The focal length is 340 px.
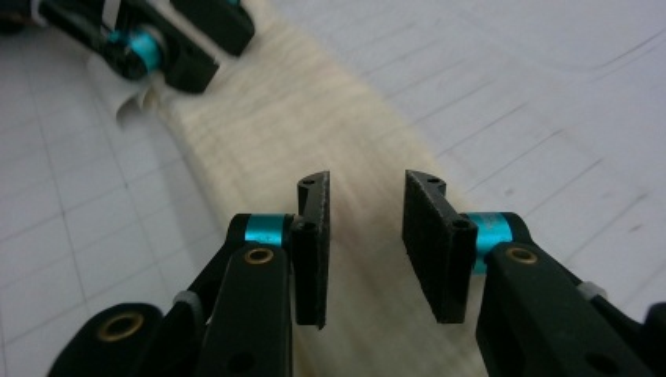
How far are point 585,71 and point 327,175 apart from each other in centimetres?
15.0

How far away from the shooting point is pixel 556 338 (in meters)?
0.047

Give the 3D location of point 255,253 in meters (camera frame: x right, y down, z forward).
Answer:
(-0.016, 0.013, 0.069)

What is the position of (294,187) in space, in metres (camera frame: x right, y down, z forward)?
(-0.013, -0.001, 0.115)

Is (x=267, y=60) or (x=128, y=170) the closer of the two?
(x=128, y=170)

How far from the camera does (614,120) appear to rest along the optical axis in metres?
0.148

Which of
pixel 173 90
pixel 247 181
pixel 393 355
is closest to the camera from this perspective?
pixel 393 355

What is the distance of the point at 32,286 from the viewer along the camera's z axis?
0.362 feet

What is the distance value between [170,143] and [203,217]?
4.1 cm

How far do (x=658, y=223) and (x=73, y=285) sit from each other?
0.663 ft

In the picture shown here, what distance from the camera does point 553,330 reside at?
4.8 cm

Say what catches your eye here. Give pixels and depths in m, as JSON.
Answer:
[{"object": "cloth", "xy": [275, 124], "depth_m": 0.145}]

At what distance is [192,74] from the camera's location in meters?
0.146

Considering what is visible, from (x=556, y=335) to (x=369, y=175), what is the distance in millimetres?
83

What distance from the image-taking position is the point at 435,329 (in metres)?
0.099

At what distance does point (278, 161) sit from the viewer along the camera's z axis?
135 millimetres

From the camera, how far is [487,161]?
0.136 metres

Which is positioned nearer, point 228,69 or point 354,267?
point 354,267
